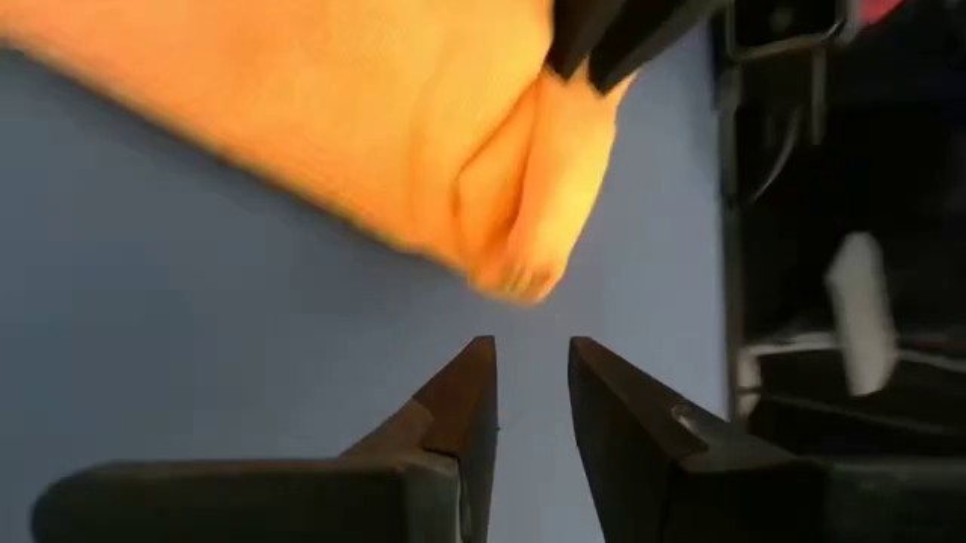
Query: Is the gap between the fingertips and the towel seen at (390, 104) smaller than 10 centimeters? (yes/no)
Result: Yes.
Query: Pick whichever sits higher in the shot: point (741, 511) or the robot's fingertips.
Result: The robot's fingertips.
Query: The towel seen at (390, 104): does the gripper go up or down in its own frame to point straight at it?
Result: Up.
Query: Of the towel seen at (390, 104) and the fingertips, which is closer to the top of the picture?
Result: The towel seen at (390, 104).
